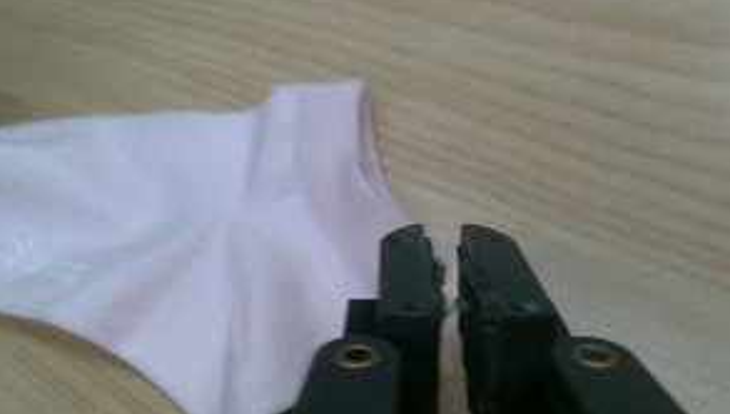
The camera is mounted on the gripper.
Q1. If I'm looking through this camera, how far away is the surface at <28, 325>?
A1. The surface at <28, 325> sits about 153 mm away.

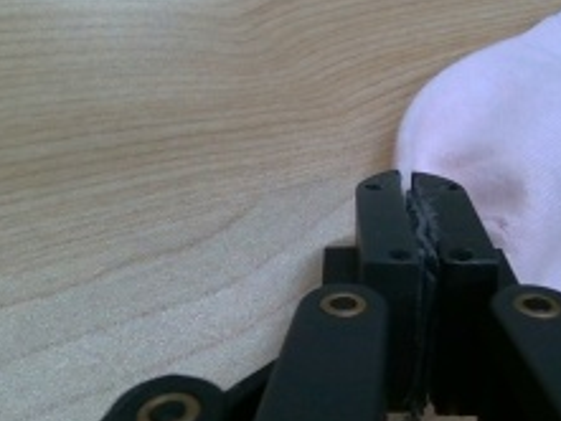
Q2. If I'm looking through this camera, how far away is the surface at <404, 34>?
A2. The surface at <404, 34> sits about 143 mm away.

